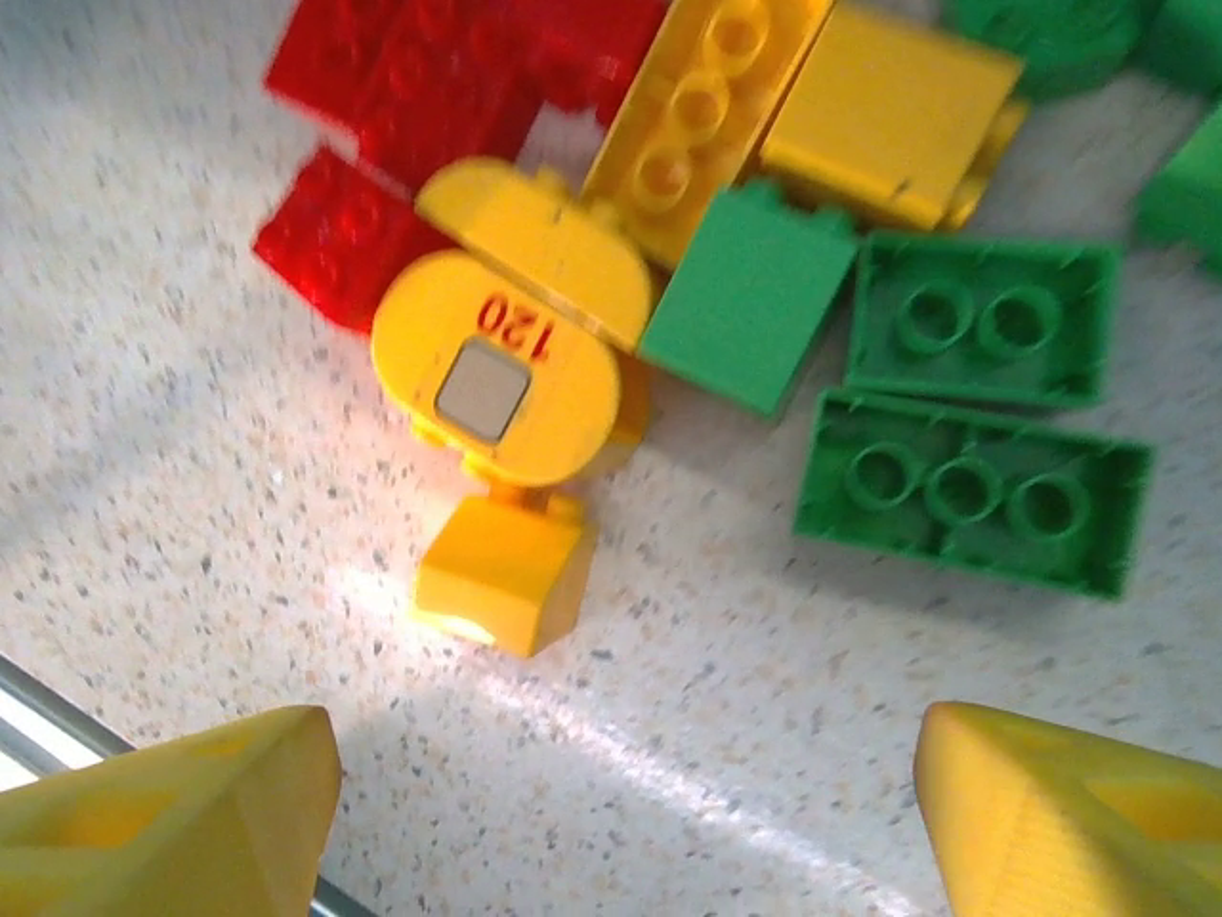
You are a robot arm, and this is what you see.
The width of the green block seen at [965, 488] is 31mm.
